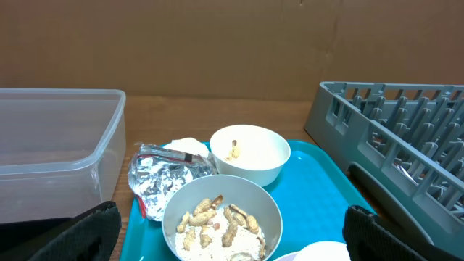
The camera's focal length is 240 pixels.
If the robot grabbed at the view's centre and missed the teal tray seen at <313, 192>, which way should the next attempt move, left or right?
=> Right.
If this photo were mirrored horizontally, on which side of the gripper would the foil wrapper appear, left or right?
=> Right.
